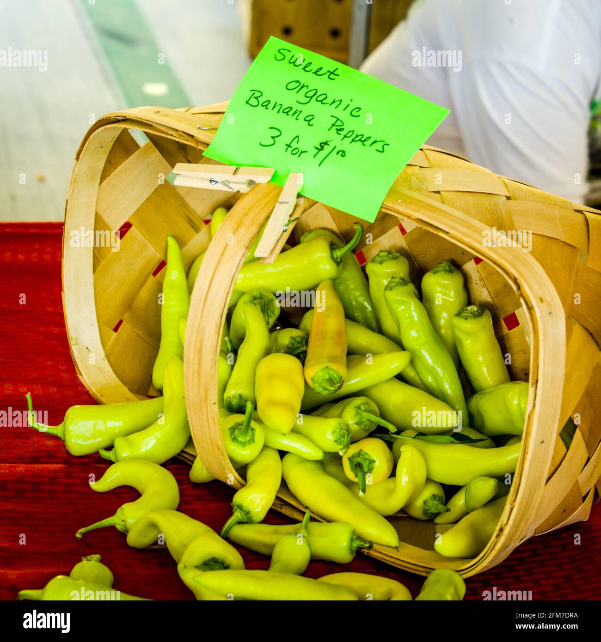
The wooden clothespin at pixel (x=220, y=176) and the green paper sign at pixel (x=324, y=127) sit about 3.6 inches from each other.
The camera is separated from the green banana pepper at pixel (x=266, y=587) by 28.7 inches.
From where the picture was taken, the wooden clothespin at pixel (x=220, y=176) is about 32.4 inches away.
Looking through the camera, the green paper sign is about 32.4 inches away.
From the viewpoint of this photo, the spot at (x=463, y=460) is 32.8 inches away.
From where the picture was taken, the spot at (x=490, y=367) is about 35.0 inches away.
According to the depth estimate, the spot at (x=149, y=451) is 34.7 inches from the camera.
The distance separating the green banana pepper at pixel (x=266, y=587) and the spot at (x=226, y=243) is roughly 9.8 inches.
